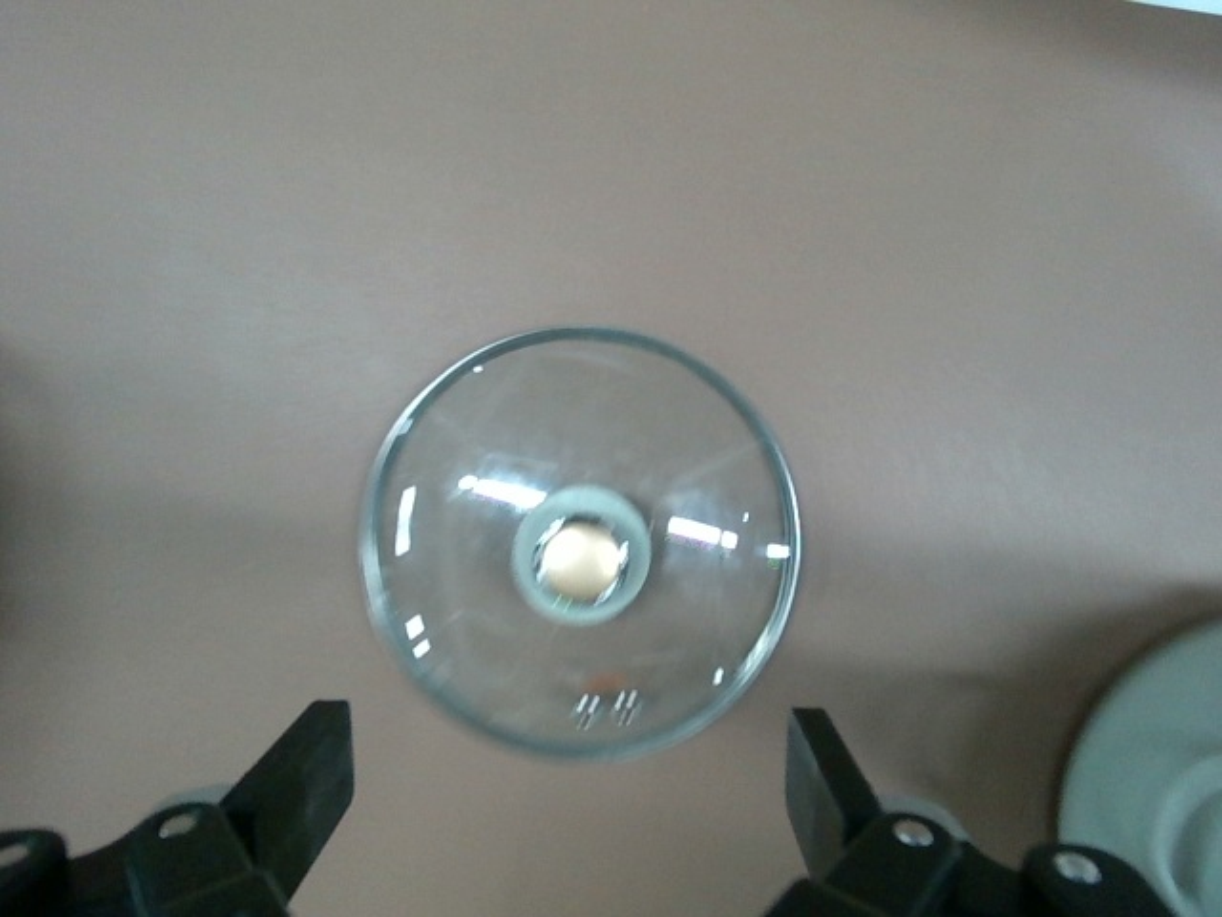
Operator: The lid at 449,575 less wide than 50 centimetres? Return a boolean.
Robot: True
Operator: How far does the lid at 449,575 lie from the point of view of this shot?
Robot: Close to 40.4 centimetres.
